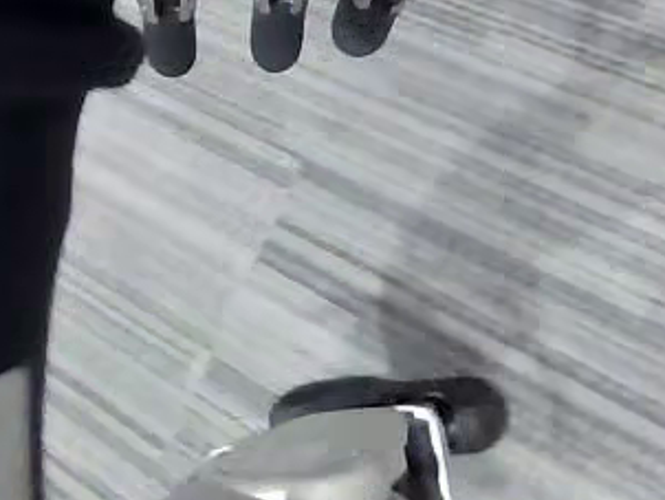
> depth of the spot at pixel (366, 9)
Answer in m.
Depth: 0.18 metres.
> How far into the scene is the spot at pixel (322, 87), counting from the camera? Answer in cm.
It's roughly 57 centimetres from the lens.
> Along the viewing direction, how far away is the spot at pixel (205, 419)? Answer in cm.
60 centimetres or so.
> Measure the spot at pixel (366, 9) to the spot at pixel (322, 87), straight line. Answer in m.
The distance is about 0.40 metres.
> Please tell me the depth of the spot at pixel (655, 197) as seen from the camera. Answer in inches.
About 21 inches.
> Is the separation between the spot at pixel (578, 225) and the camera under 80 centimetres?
yes
